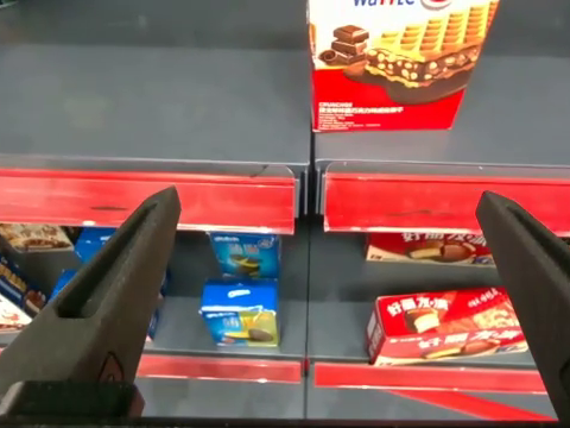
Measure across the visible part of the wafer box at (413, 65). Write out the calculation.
Real size ≈ 9.5 cm
Edge pixels: (312, 65), (474, 65)
Apparent size = 474 − 312 = 162 px
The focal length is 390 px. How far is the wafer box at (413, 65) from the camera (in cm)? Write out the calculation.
Distance from the camera = focal length × real size / apparent size = 390 × 9.5 / 162 = 22.9 cm
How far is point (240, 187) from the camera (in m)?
0.249
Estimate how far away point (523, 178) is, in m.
0.243
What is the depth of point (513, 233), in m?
0.103
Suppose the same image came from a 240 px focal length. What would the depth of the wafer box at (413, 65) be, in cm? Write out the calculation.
Distance from the camera = focal length × real size / apparent size = 240 × 9.5 / 162 = 14.1 cm
